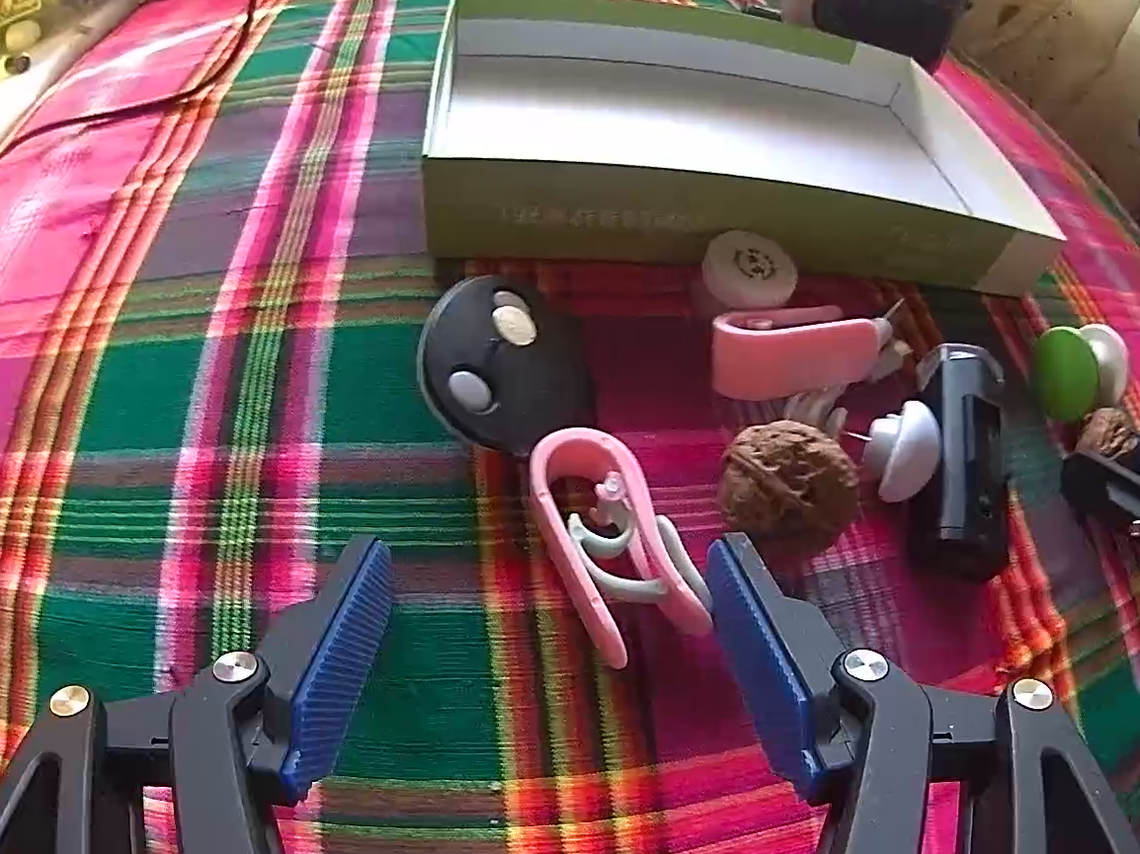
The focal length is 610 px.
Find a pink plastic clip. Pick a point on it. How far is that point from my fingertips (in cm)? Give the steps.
Where the fingertips would meet: pixel (546, 548), depth ≈ 13.1 cm
Pink plastic clip: pixel (671, 583), depth ≈ 11.4 cm
Forward = object depth - fingertip depth = 11.4 - 13.1 = -1.7 cm
Right of the fingertips ≈ 2.4 cm
Down from the fingertips ≈ 0.3 cm
Straight-line distance = sqrt(forward^2 + right^2 + down^2) = sqrt((-1.7)^2 + 2.4^2 + 0.3^2) = 3.0 cm
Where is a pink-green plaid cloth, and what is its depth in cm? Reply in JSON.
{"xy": [138, 401], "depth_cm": 14.0}
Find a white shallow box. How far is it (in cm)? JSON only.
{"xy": [605, 129], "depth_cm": 22.3}
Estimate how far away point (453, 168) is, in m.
0.147
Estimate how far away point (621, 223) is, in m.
0.165
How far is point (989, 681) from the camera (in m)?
0.113
